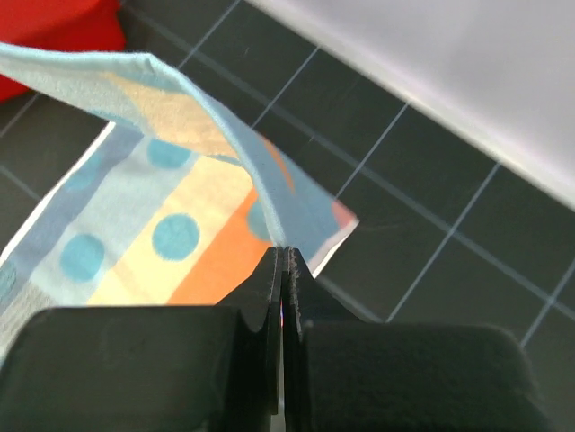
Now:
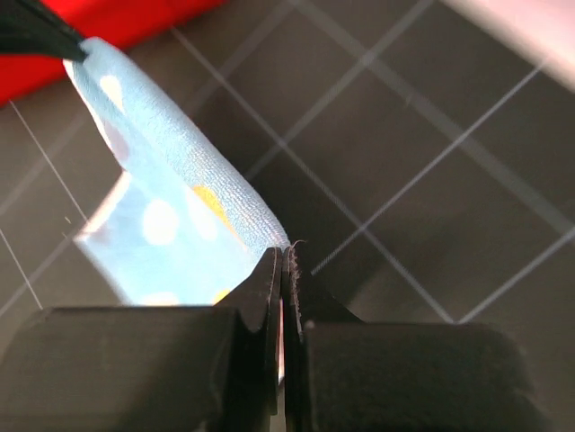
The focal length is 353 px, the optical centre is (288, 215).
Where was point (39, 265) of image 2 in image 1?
out of view
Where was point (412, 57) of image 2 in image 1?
[310, 101]
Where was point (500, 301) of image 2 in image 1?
[415, 292]
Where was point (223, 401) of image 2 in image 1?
on the gripper
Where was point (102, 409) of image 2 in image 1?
on the gripper
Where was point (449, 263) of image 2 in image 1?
[371, 269]
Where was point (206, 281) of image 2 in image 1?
hidden
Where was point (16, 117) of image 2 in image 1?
out of view
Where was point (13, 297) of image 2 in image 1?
out of view
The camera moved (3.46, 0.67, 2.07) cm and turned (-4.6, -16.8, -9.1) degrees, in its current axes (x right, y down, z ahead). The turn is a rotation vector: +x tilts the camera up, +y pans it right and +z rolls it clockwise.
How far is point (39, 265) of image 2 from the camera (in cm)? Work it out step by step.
Same point in image 1: out of view, so can't triangulate
Depth by eye: about 40.3 cm
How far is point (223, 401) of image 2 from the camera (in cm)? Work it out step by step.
Same point in image 1: it moves with the camera, so can't triangulate
Depth by eye: about 3.6 cm
